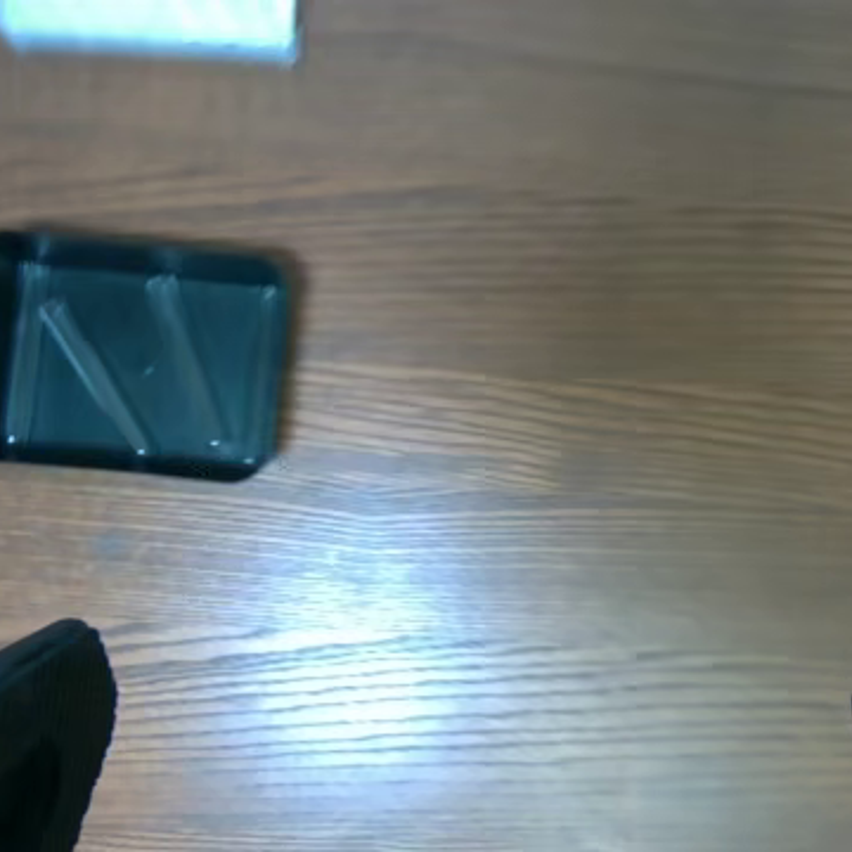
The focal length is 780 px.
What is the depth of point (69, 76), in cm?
48.6
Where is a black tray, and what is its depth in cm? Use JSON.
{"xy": [119, 339], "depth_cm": 46.9}
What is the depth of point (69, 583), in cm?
45.7
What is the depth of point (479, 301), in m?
0.487
